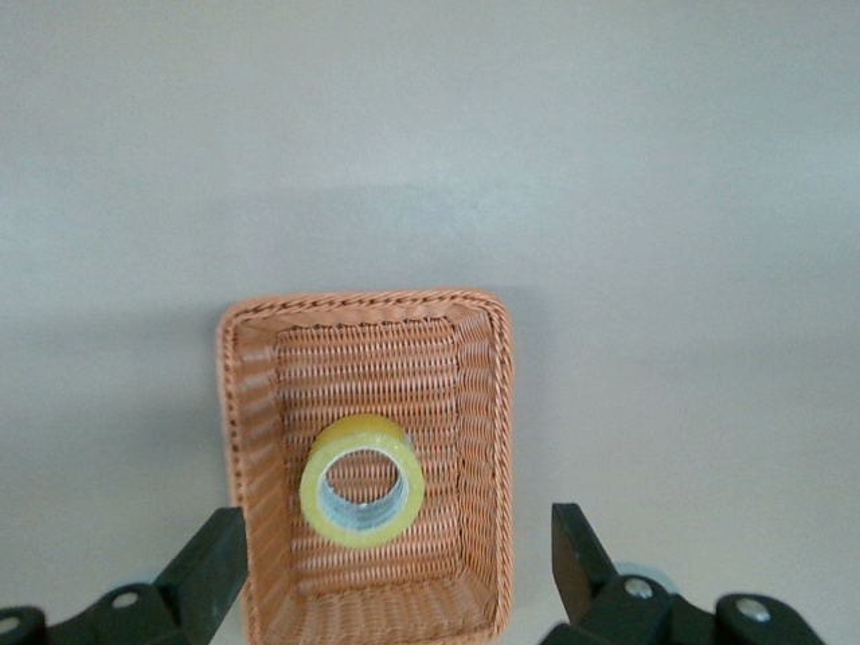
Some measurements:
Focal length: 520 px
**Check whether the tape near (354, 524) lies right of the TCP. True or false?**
False.

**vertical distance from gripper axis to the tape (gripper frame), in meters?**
Down by 0.159 m.

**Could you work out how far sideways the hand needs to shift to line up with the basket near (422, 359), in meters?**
Right by 0.004 m.

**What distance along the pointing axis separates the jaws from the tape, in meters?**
About 0.296 m.

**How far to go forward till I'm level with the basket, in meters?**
About 0.332 m.

